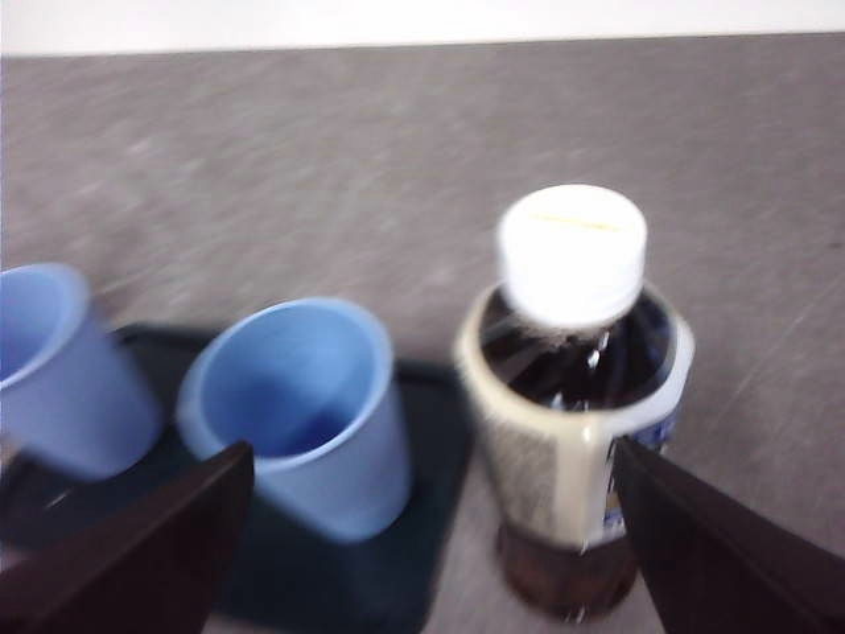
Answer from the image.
Quick one: the bottle relative to the gripper fingertips, in mm, axes x right, y down, z forward?
32, -21, 15
What is the 3D position of the blue cup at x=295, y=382 relative to the camera, given as x, y, z in mm with axes x right, y down, z forward?
-67, 33, 287
